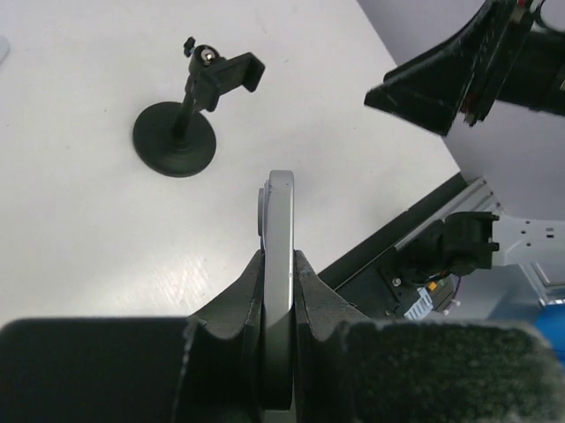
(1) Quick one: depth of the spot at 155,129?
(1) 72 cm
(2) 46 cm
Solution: 2
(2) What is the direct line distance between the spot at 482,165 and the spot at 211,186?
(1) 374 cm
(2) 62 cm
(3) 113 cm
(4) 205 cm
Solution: 2
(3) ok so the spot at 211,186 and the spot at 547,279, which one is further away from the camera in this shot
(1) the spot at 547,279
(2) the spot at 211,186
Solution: 1
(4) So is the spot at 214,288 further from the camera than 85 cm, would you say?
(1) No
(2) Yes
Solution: 1
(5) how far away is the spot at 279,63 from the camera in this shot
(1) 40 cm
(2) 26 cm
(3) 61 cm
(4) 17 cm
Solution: 3
